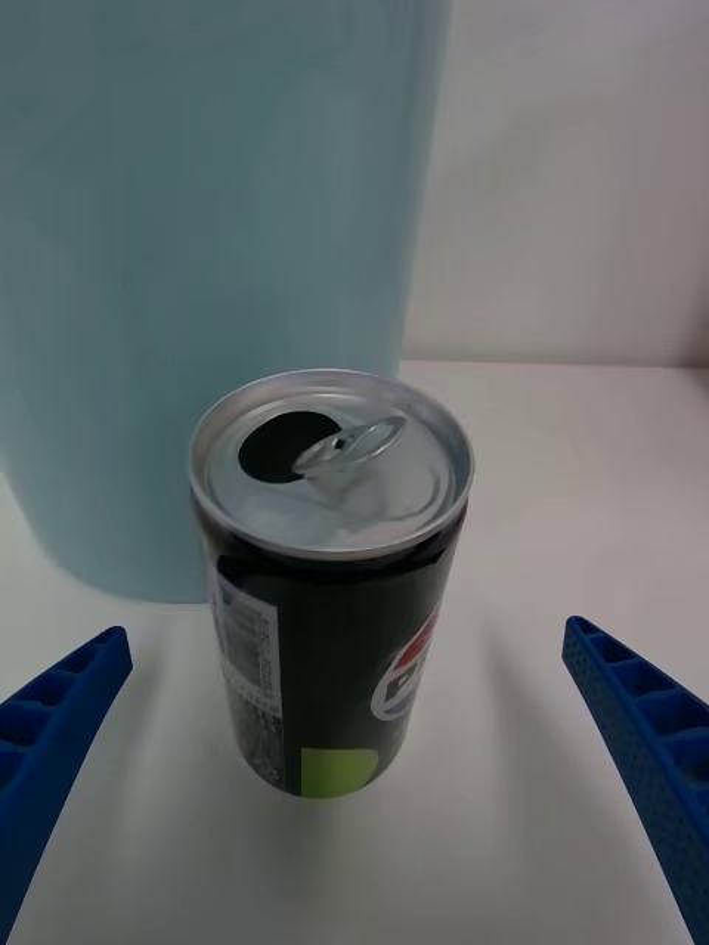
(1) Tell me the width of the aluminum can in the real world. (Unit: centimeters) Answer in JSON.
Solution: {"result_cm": 4.8}
